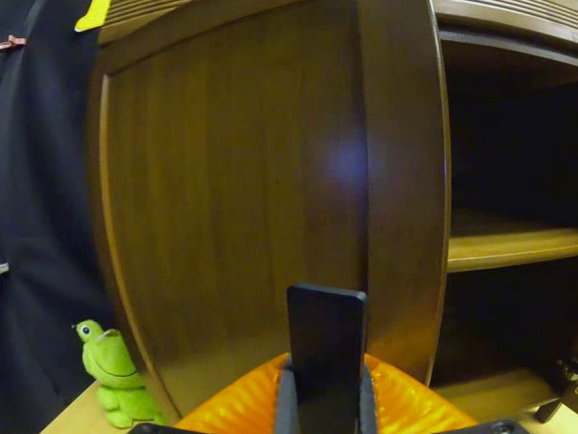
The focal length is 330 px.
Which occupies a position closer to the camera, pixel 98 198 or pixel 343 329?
pixel 343 329

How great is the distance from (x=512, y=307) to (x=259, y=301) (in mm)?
527

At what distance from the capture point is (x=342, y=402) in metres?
0.11

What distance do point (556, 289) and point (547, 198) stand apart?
0.16 m

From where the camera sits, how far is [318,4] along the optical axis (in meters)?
0.13

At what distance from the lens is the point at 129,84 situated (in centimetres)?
21.0

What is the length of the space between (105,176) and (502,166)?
24.47 inches

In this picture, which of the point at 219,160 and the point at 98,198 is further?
the point at 98,198

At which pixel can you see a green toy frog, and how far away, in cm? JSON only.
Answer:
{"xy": [114, 362], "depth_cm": 39.4}

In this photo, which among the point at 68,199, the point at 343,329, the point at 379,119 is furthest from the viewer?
the point at 68,199

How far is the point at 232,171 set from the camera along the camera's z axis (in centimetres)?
17.4

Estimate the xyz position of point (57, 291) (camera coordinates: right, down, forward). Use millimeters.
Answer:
(-651, 236, 702)

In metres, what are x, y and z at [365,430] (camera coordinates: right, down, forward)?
(0.020, 0.071, 0.072)

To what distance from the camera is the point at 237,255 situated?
18.6cm

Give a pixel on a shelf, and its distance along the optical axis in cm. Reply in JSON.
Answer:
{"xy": [525, 246], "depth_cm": 24.7}

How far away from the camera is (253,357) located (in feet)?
0.66

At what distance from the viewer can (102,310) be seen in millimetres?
750

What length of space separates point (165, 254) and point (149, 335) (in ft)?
0.39

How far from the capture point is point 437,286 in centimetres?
12.6
